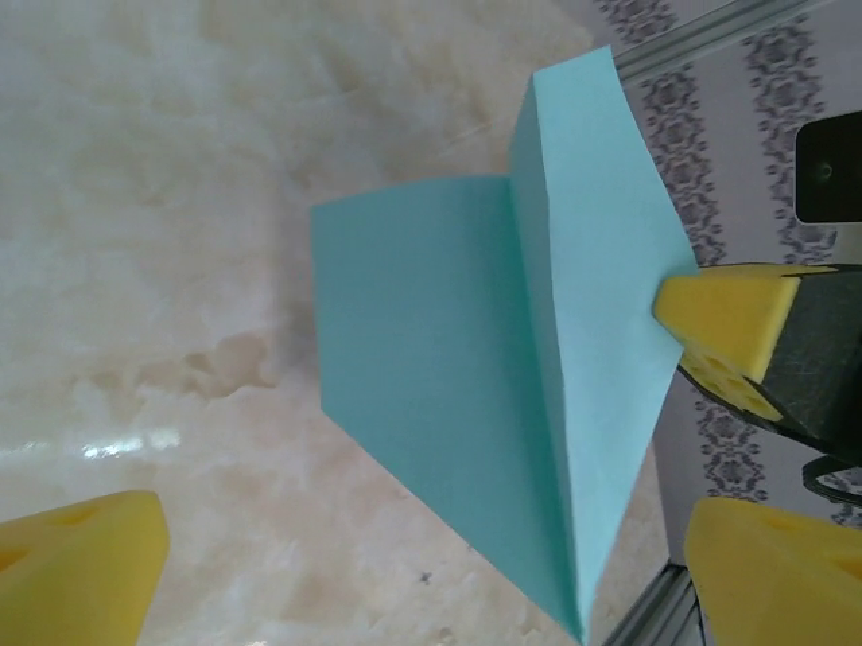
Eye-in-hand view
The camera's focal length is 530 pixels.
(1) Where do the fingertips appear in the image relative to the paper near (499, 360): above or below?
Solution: below
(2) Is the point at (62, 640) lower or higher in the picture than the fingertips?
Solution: lower
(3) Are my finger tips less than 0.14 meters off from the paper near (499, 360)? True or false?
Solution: true
